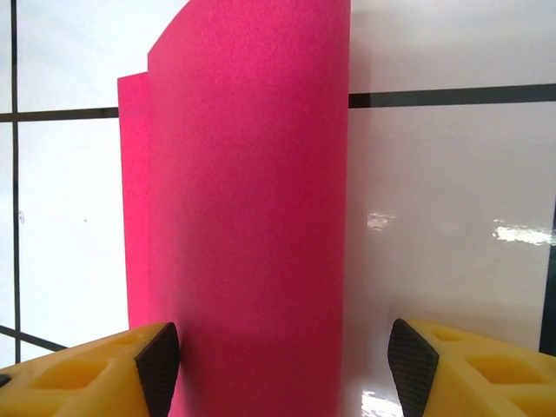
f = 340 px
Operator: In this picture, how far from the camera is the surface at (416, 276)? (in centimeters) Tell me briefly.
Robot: The distance from the camera to the surface at (416, 276) is 9.1 cm.
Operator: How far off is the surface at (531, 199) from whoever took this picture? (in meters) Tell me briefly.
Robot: In this image, the depth of the surface at (531, 199) is roughly 0.080 m.
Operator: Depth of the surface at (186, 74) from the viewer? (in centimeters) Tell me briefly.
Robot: From where the picture was taken, the surface at (186, 74) is about 9.0 cm away.
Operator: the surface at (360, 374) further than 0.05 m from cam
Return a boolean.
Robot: True
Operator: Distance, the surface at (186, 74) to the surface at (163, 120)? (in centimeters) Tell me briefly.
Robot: The distance separating the surface at (186, 74) and the surface at (163, 120) is roughly 1.7 cm.
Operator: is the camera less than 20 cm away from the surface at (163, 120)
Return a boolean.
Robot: True
